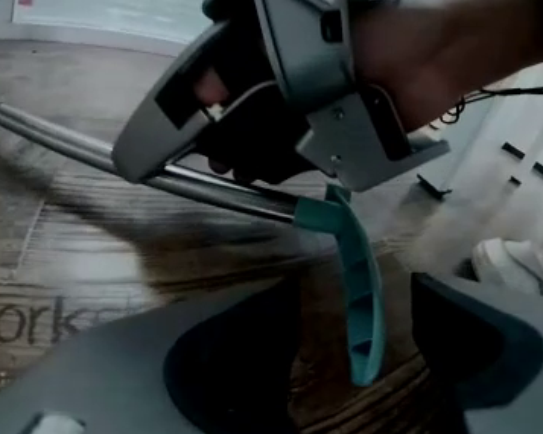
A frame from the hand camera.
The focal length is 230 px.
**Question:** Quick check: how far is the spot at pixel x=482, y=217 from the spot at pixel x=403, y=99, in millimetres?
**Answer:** 356

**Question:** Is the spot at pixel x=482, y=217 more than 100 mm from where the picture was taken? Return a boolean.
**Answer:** true

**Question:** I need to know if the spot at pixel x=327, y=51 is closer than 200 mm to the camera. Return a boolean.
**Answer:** true

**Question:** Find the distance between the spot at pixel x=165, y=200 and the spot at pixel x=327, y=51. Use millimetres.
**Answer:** 170

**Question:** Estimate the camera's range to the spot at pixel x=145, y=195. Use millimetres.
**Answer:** 195

